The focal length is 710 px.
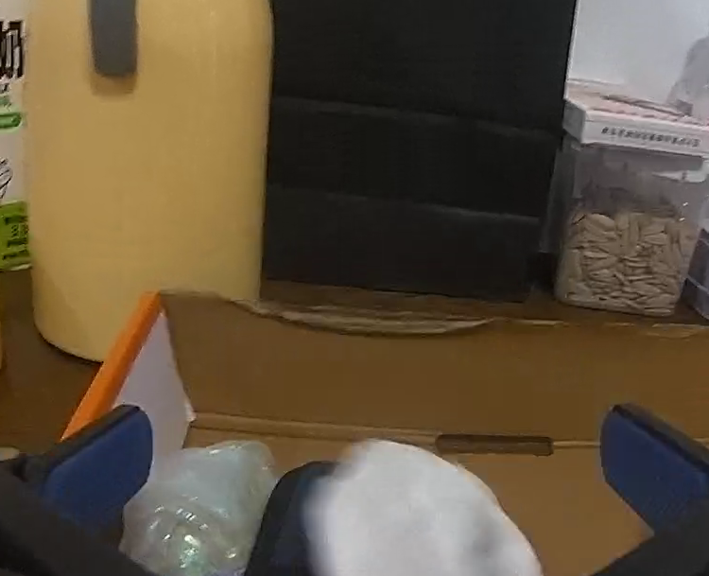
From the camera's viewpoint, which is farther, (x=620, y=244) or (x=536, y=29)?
(x=620, y=244)

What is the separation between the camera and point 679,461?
10.8cm

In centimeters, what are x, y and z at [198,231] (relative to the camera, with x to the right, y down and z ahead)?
(-8.0, -2.9, 35.7)

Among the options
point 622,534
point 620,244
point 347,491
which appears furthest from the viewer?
point 620,244

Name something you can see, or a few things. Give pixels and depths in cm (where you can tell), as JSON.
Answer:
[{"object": "yellow thermos jug", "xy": [151, 78], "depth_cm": 31.0}, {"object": "open cardboard box", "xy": [477, 372], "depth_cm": 32.0}, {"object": "crinkled clear bag", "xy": [203, 509]}, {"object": "black paper bag", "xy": [421, 50], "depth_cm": 44.4}]

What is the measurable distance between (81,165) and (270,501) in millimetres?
197

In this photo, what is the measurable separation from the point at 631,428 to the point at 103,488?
0.099m

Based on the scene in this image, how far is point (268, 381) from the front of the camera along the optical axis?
0.320m

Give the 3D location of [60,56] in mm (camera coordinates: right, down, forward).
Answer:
(-142, -109, 306)

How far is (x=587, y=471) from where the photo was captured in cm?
32.1

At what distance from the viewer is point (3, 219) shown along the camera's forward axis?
44.2cm

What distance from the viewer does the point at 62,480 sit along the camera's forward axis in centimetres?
10.7

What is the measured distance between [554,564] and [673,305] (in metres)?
0.291

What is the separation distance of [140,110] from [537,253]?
31.5 cm

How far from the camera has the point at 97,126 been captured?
12.41 inches

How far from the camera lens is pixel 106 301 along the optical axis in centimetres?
35.2

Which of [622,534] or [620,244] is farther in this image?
[620,244]

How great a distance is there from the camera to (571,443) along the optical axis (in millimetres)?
338
